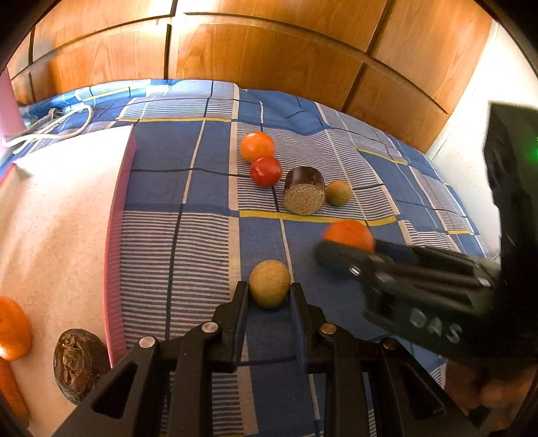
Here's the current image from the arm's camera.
- Does the small tan-yellow ball-shaped fruit at (269, 283) have a width larger than 0.06 m? Return JSON.
- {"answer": false}
- Which side of the image would the pink-rimmed tray at (116, 235) move toward on its way to the small tan-yellow ball-shaped fruit at (269, 283), the left or the right? Return JSON.
- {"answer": "right"}
- The pink-rimmed tray at (116, 235) stays where it is. Does the blue checked cloth at (208, 158) need to be moved left or right to reach it? Return JSON.
- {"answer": "left"}
- With respect to the camera, is the small tan-yellow ball-shaped fruit at (269, 283) moved farther or closer when it's brought to the blue checked cloth at (208, 158)? Return JSON.
- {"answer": "farther"}
- To put the blue checked cloth at (208, 158) at the small tan-yellow ball-shaped fruit at (269, 283), which way in the frame must it move? Answer with up or down. Return JSON.
- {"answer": "down"}
- Along the camera's depth axis, is the pink-rimmed tray at (116, 235) closer or farther than the blue checked cloth at (208, 158)? Return JSON.
- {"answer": "closer"}
- To reach the pink-rimmed tray at (116, 235) in this image, which way should the blue checked cloth at (208, 158) go vertically? Return JSON.
- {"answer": "down"}
